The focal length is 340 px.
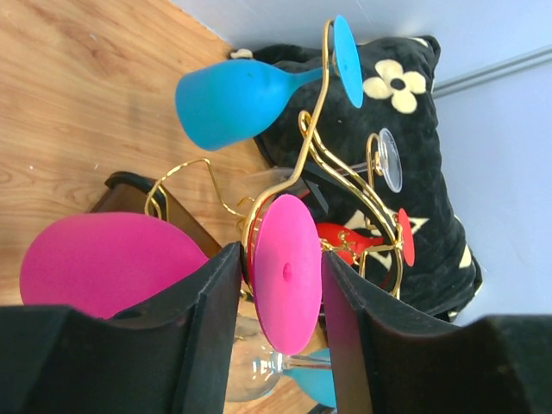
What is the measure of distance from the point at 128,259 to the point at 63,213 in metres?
0.20

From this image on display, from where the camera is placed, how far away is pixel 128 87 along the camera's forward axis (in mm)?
431

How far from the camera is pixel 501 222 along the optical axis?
79.6 centimetres

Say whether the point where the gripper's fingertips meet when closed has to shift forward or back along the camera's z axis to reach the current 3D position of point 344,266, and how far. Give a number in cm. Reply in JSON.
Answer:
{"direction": "back", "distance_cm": 3.5}

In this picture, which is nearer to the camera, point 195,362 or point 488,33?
point 195,362

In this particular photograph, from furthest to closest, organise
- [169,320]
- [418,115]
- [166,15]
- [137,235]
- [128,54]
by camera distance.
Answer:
[418,115], [166,15], [128,54], [137,235], [169,320]

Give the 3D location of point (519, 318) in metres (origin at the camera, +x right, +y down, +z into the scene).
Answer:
(0.024, 0.011, 0.033)

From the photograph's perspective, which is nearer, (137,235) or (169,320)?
(169,320)

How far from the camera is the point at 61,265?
0.20 m

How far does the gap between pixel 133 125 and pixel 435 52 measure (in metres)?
0.59

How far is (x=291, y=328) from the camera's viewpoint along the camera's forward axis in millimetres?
156

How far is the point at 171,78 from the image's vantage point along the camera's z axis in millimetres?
498

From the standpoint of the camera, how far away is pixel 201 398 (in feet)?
0.26

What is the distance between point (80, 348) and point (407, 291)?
639 mm

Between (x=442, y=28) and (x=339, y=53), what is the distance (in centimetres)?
54.5

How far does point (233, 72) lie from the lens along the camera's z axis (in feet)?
1.01

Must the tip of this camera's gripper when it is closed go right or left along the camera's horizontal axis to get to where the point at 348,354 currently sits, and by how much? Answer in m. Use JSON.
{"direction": "right", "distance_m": 0.017}

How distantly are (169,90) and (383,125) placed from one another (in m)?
0.34

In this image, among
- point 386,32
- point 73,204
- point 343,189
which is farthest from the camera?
point 386,32

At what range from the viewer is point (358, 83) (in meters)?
0.30

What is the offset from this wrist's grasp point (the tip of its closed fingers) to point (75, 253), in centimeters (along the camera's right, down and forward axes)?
(-12.0, 0.7, 4.6)

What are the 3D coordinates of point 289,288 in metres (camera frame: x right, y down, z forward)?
(0.004, 0.037, 0.160)

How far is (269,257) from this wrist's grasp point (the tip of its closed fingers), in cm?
0.5

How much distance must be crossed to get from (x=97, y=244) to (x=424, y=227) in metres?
0.54

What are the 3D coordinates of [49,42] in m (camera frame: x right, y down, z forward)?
(-0.248, -0.179, 0.356)

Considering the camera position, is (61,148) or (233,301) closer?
(233,301)

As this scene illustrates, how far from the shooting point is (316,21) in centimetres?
60.8
